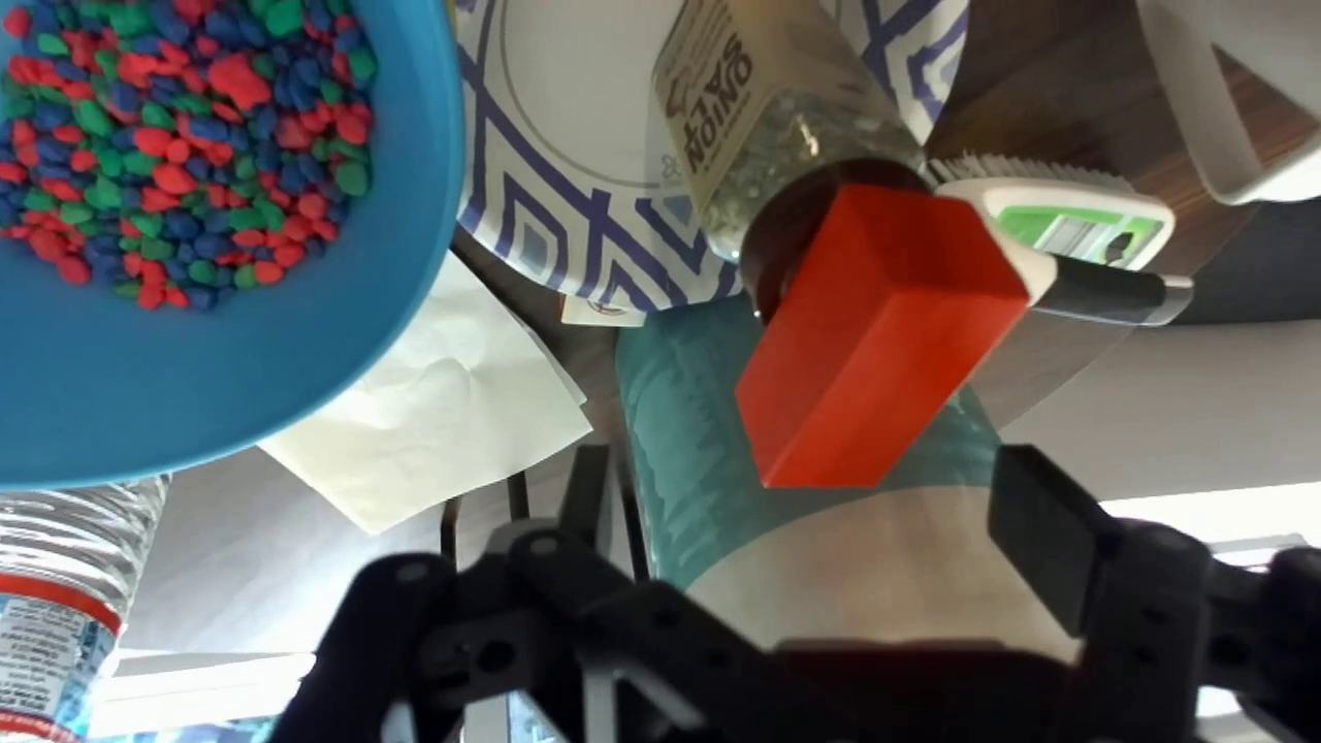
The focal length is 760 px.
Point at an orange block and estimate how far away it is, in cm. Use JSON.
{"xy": [905, 300], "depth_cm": 12.4}
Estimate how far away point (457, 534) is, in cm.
41.6
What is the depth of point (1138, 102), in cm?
27.4
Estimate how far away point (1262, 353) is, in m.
1.385
